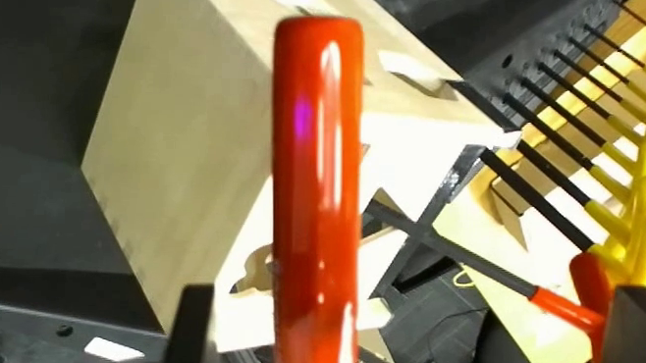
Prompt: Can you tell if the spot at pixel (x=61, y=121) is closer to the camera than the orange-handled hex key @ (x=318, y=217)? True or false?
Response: false

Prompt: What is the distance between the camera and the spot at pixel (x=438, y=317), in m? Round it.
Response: The depth is 2.37 m.

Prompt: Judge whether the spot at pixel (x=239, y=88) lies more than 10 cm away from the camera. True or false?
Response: true

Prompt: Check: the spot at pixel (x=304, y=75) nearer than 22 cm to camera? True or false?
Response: true

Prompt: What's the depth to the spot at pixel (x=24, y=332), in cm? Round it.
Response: It's 43 cm away.

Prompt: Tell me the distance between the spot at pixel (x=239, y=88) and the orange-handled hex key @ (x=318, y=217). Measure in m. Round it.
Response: About 0.15 m.

